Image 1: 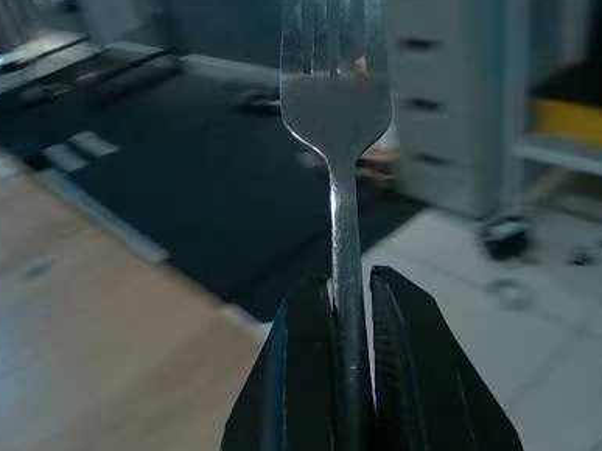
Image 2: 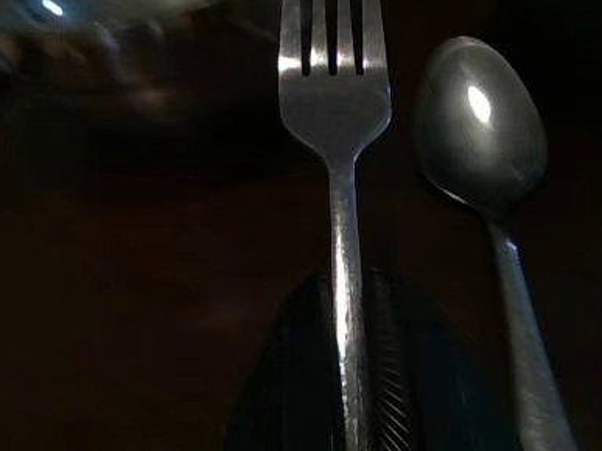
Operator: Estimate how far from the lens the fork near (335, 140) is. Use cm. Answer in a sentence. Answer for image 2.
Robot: From where the picture was taken, the fork near (335, 140) is about 12.1 centimeters away.
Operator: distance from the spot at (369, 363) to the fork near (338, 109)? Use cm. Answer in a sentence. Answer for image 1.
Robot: A string stretched from the spot at (369, 363) to the fork near (338, 109) would measure 5.5 centimeters.
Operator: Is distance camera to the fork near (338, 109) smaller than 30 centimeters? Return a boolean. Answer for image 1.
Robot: true
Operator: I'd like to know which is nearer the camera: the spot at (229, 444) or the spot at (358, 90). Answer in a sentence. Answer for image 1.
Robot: For the spot at (229, 444) versus the spot at (358, 90), closer to the camera is the spot at (229, 444).
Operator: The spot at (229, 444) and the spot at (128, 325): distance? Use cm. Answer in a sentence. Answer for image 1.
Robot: Between the spot at (229, 444) and the spot at (128, 325), the distance is 23.3 centimeters.
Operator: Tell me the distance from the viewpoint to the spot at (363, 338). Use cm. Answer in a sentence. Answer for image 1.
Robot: The z-distance from the camera to the spot at (363, 338) is 8.8 centimeters.
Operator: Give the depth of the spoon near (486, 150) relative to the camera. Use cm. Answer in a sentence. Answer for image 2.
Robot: Measured from the camera, the spoon near (486, 150) is 16.7 centimeters away.
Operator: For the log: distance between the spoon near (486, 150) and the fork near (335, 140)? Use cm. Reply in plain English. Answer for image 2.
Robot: Straight-line distance, the spoon near (486, 150) to the fork near (335, 140): 6.2 centimeters.
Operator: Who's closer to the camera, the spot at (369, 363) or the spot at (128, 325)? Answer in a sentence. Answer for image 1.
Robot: Of the spot at (128, 325) and the spot at (369, 363), the one nearer the lens is the spot at (369, 363).
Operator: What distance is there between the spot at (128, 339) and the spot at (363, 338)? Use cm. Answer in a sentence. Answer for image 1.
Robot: The distance separating the spot at (128, 339) and the spot at (363, 338) is roughly 21.8 centimeters.
